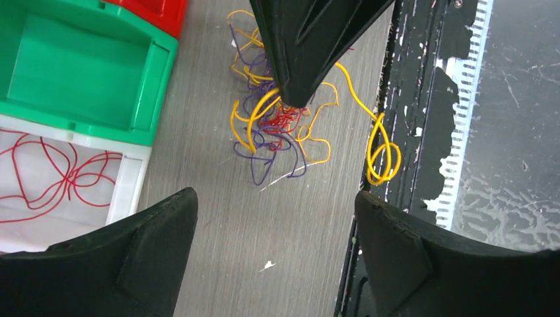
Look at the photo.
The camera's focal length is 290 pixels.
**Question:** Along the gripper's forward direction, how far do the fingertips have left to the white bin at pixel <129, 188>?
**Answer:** Only counting the approach direction, the white bin at pixel <129, 188> is forward of the fingertip plane by 3.6 in.

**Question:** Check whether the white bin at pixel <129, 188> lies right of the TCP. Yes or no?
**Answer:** no

